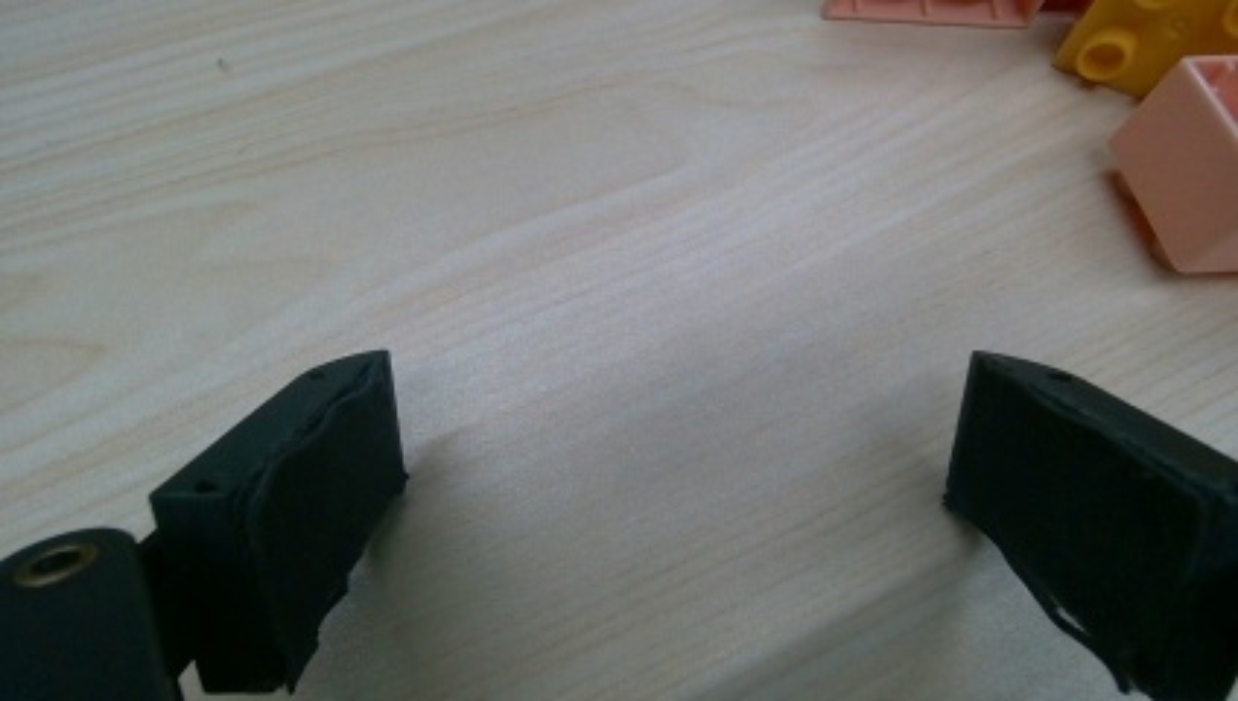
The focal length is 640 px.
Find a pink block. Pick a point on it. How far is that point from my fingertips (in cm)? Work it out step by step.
Where the fingertips would meet: pixel (672, 392), depth ≈ 11.4 cm
Pink block: pixel (1175, 141), depth ≈ 11.0 cm
Ahead = object depth - fingertip depth = 11.0 - 11.4 = -0.4 cm
Right of the fingertips ≈ 8.8 cm
Down from the fingertips ≈ -4.4 cm
Total distance = √(ahead² + right² + down²) = √((-0.4)² + 8.8² + (-4.4)²) = 9.8 cm
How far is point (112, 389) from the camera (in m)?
0.11
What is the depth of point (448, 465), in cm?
10.2
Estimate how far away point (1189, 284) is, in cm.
11.6
